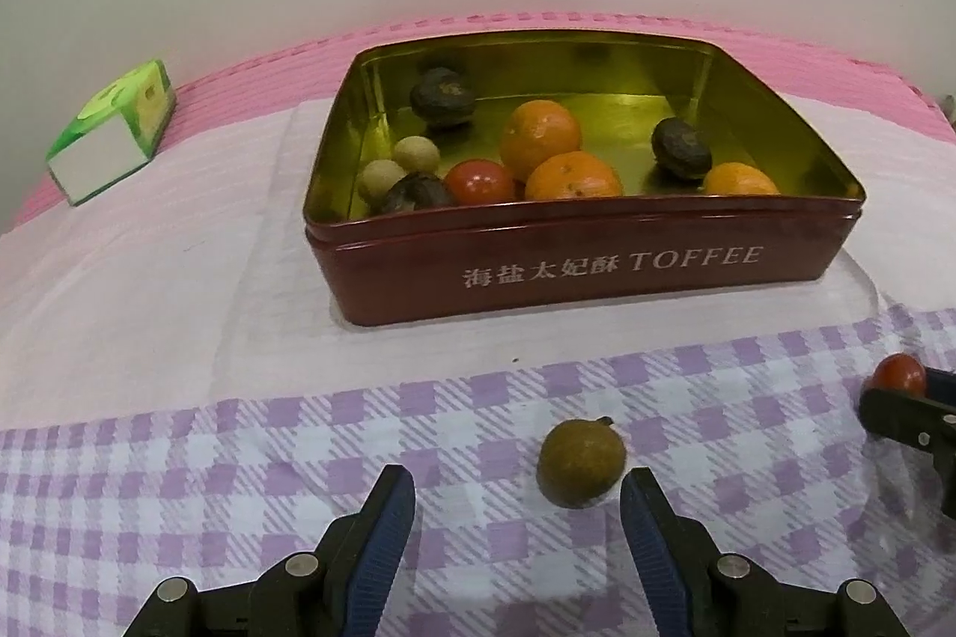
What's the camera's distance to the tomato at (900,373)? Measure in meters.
About 0.138 meters from the camera.
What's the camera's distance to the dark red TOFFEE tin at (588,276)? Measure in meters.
About 0.169 meters from the camera.
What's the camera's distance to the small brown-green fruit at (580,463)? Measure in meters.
About 0.126 meters from the camera.
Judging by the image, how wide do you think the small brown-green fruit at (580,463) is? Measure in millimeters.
26 millimeters wide.
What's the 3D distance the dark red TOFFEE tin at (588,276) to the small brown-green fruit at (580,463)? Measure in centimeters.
About 7.4 centimeters, straight-line.
